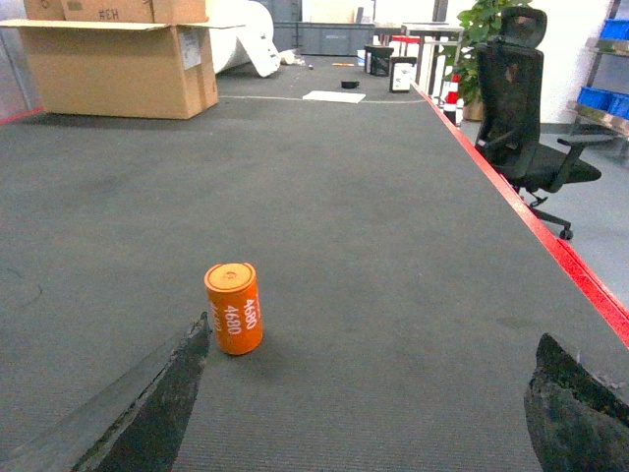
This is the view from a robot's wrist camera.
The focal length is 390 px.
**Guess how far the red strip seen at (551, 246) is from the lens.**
About 58.0 cm

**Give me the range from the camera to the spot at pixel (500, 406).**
About 34.0 cm

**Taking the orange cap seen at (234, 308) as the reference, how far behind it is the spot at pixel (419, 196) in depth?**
About 38.0 cm

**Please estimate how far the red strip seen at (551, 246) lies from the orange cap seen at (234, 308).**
About 47.9 cm

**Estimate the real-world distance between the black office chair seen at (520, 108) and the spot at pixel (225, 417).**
About 192.9 cm

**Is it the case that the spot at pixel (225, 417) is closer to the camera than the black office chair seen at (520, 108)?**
Yes

